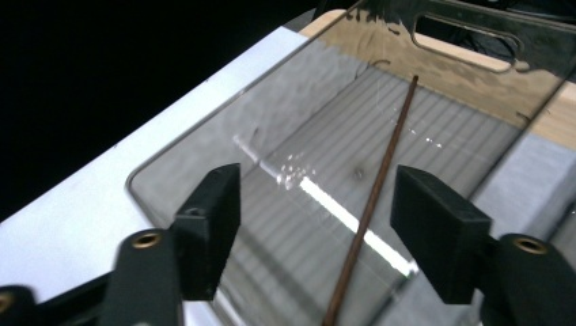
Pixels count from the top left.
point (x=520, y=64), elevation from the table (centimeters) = 4.3
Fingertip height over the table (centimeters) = 11.1
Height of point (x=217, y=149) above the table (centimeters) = 4.5
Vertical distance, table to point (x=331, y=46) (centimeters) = 5.4
